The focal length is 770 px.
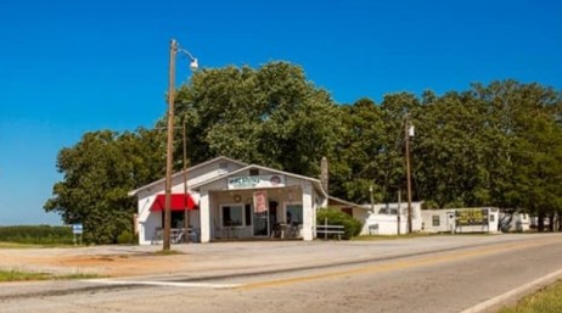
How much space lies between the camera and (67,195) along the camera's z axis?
7824 centimetres

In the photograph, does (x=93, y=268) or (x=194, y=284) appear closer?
(x=194, y=284)

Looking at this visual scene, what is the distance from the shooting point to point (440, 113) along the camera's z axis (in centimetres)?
7825

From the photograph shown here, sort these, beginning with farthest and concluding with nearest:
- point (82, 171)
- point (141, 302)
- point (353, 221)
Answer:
point (82, 171)
point (353, 221)
point (141, 302)

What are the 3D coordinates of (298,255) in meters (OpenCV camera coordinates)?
(0.61, 3.44, 27.02)

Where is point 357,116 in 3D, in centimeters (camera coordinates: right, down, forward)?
(787, -417, 7997)

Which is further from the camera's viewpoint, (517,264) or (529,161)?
(529,161)

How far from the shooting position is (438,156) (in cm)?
7713

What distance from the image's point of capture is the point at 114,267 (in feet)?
67.4

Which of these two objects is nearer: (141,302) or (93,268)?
(141,302)

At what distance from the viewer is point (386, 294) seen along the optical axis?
13.4 meters

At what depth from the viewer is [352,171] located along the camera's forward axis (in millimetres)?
79578

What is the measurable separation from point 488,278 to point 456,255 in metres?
9.59

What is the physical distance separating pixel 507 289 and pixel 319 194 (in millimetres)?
33917

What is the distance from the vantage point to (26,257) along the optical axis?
24434 millimetres

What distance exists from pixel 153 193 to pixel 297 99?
1834cm

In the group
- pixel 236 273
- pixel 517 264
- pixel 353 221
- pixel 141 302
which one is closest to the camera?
pixel 141 302

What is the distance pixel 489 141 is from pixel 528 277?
2494 inches

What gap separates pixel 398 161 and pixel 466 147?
6693 mm

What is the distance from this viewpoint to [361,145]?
7903 centimetres

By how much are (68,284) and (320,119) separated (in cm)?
4933

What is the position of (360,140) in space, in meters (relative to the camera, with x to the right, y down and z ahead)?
(8.18, -1.64, 79.51)

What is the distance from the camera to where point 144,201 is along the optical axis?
48877 mm
